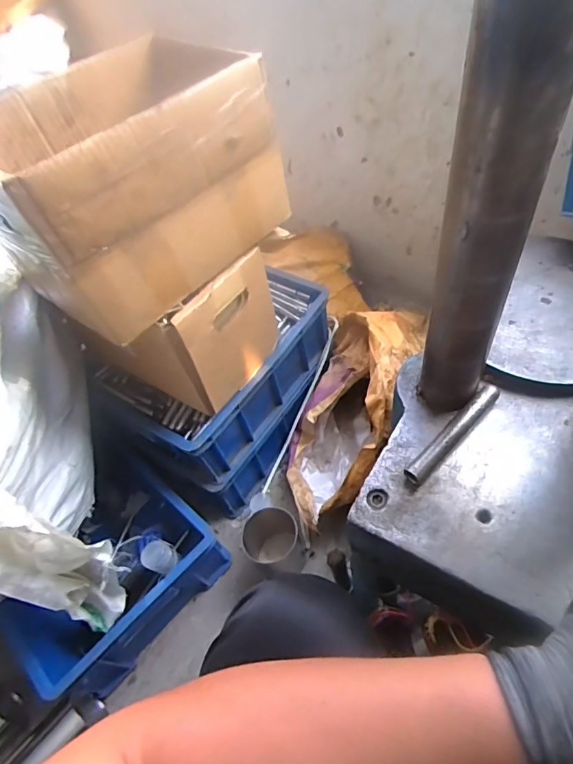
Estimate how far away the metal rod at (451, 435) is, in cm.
46.6
